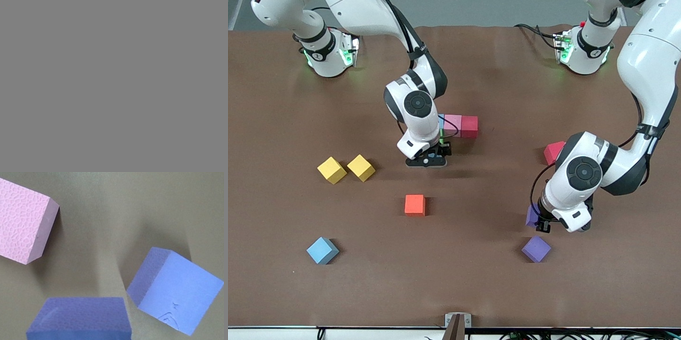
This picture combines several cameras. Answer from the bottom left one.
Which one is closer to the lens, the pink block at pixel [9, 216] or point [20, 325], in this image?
the pink block at pixel [9, 216]
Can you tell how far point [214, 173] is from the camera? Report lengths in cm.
26.0 centimetres
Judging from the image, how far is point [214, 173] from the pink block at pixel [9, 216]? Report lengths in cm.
22.2 centimetres
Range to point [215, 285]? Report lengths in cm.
20.9 centimetres
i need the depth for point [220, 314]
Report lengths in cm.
27.9 centimetres
